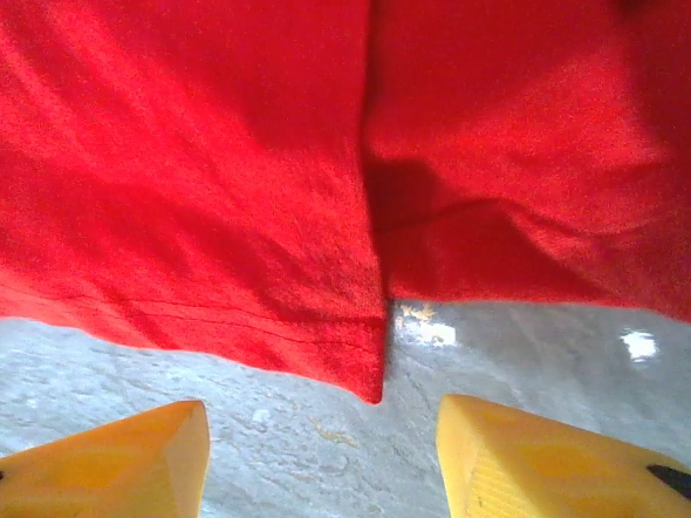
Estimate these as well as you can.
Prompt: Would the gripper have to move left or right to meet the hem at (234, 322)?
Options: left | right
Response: left

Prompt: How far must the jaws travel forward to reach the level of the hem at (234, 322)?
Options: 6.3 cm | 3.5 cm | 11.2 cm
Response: 3.5 cm

